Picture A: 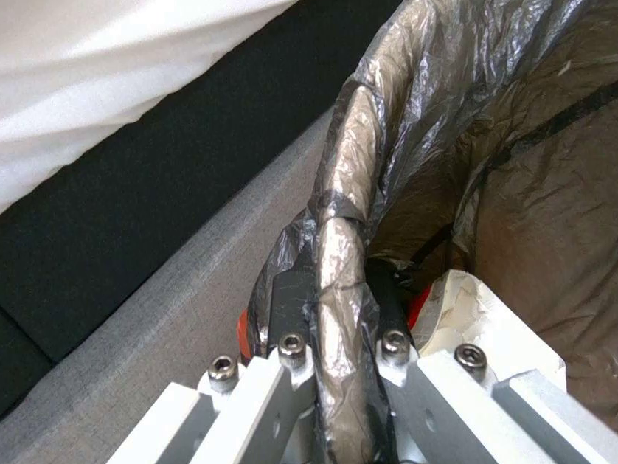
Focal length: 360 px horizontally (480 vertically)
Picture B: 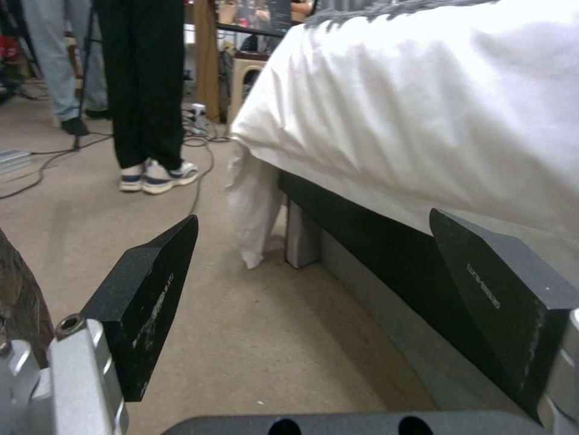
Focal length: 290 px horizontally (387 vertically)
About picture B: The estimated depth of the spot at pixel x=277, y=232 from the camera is 106.3cm.
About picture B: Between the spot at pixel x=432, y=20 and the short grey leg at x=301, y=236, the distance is 58.2cm.
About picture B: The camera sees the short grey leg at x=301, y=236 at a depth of 87.4cm.
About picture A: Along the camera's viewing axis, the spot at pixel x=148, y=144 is 30.4cm out.
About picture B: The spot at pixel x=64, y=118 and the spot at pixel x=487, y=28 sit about 222.5cm from each other.
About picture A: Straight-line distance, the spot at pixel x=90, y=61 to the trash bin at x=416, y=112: 21.1cm.
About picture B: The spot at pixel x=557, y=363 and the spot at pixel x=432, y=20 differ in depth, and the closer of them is the spot at pixel x=557, y=363.
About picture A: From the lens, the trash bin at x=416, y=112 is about 14.0cm away.
